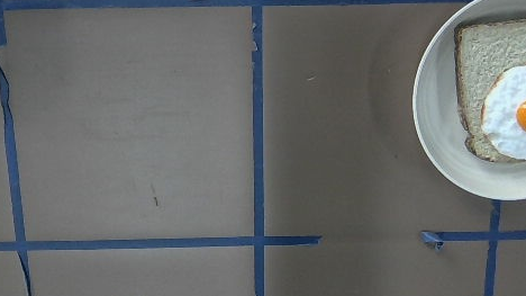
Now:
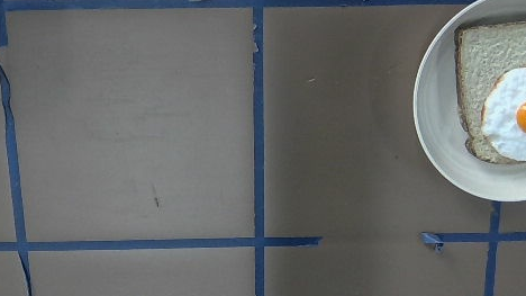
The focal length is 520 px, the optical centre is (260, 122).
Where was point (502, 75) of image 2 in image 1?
[502, 74]
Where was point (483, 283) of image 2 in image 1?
[483, 282]
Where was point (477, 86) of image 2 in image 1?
[476, 84]
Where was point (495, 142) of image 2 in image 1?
[494, 140]
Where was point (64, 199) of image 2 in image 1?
[63, 199]
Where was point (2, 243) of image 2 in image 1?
[2, 243]
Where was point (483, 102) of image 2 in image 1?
[483, 101]
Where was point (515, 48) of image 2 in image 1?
[515, 47]
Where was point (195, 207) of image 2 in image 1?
[194, 206]
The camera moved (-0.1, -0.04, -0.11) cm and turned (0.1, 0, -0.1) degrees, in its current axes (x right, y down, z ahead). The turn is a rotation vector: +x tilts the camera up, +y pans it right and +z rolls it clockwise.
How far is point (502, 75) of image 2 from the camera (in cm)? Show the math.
In image 1: (502, 74)
Lens distortion: small
Without the rotation = (502, 74) rotated by (-0.1, 0, 0.1) degrees = (502, 75)
Shift in x = 502 - 502 = 0 px, too small to triangulate
Depth ≈ 47.9 cm
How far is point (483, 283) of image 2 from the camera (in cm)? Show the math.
In image 1: (483, 282)
Lens distortion: small
Without the rotation = (483, 282) rotated by (-0.1, 0, 0.1) degrees = (483, 283)
Shift in x = 483 - 483 = 0 px, too small to triangulate
Depth ≈ 54.4 cm
